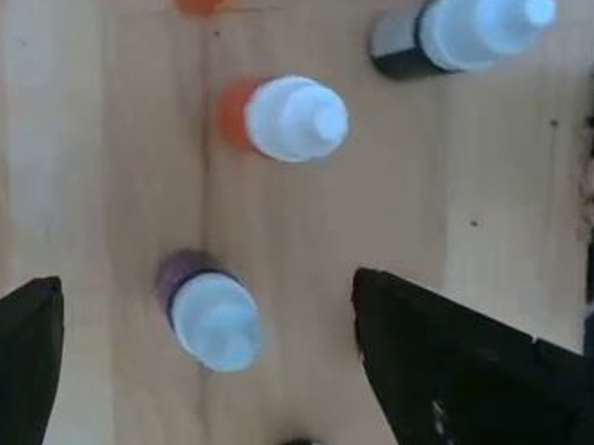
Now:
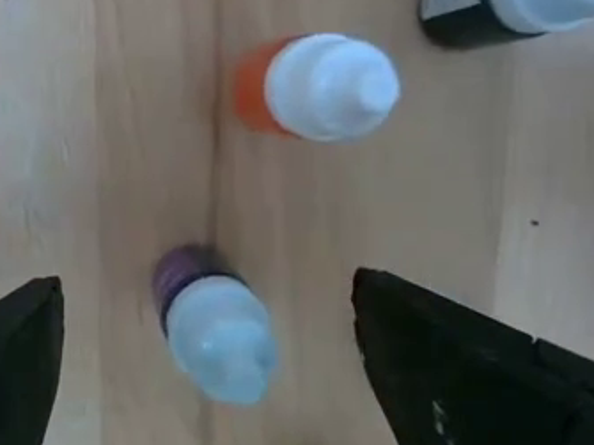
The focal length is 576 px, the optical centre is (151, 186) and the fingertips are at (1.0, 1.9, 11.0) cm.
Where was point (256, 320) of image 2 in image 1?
[243, 306]
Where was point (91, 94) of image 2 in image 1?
[98, 125]
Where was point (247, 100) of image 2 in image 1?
[230, 127]
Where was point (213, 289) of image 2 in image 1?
[209, 285]
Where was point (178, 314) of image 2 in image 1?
[180, 307]
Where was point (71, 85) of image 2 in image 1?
[82, 118]
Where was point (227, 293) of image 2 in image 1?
[221, 288]
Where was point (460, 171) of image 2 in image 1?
[410, 182]
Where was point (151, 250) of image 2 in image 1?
[153, 253]
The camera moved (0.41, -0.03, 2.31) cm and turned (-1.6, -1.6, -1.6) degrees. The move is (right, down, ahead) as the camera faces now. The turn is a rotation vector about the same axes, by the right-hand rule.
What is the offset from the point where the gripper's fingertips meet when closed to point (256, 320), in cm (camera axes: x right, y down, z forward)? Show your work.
In image 1: (243, 306)
Lens distortion: small
Without the rotation = (243, 306) rotated by (1.6, 1.6, 1.6) degrees = (256, 293)
Shift in y = 293 - 320 = -27 px
Pixels from centre = 293 - 186 = 107 px
Depth = (focal length * move down - pixels from centre * move ahead) / shift = (576 * (-0.03) - 107 * 2.31) / (-27) = (-17.28 - 247.17) / (-27) = -264.45 / (-27) = 9.8 cm
Right of the camera = (x - centre x) * depth / focal length = (256 - 151) * 9.8 / 576 = 1.8 cm
Down from the camera = (y - centre y) * depth / focal length = (320 - 186) * 9.8 / 576 = 2.3 cm
Offset = (right, down, depth) - fingertips = (1.8, 2.3, 9.8) - (1.0, 1.9, 11.0) = (0.8, 0.4, -1.2) cm
Between the fingers? yes
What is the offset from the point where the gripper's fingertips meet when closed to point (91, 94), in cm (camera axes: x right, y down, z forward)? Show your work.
In image 1: (98, 125)
Lens distortion: small
Without the rotation = (98, 125) rotated by (1.6, 1.6, 1.6) degrees = (116, 108)
Shift in x = 116 - 91 = 25 px
Pixels from centre = 116 - 151 = -35 px
Depth = (focal length * move right - pixels from centre * move ahead) / shift = (576 * 0.41 - (-35) * 2.31) / 25 = (236.16 - (-80.85)) / 25 = 317.01 / 25 = 12.7 cm
Right of the camera = (x - centre x) * depth / focal length = (91 - 151) * 12.7 / 576 = -1.3 cm
Down from the camera = (y - centre y) * depth / focal length = (94 - 186) * 12.7 / 576 = -2.0 cm
Offset = (right, down, depth) - fingertips = (-1.3, -2.0, 12.7) - (1.0, 1.9, 11.0) = (-2.3, -3.9, 1.7) cm
Between the fingers? no
